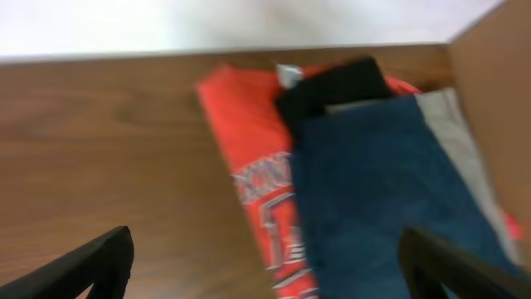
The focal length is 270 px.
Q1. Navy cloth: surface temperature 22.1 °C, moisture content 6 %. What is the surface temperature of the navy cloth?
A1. 22.1 °C

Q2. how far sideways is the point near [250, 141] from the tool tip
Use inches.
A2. 0.8 to the left

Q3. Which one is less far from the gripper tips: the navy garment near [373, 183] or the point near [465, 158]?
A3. navy garment

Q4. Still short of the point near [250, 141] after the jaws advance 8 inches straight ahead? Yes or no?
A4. Yes.

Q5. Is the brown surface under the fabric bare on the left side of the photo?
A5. Yes, the left side of the brown surface is bare.

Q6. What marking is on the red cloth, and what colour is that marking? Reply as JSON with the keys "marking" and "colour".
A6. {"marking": "large printed shapes that look like lettering", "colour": "white"}

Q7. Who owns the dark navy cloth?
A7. Can't tell from the photo.

